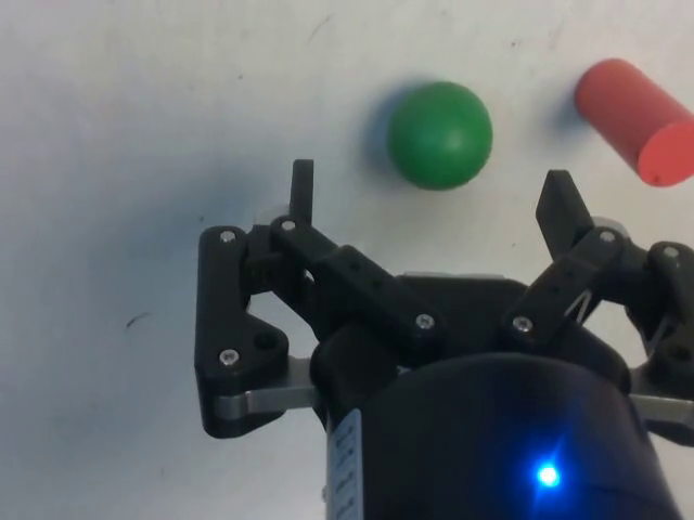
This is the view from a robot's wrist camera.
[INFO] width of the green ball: 4.3 cm.
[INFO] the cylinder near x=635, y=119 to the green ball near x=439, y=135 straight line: 7.5 cm.
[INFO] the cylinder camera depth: 25.5 cm.
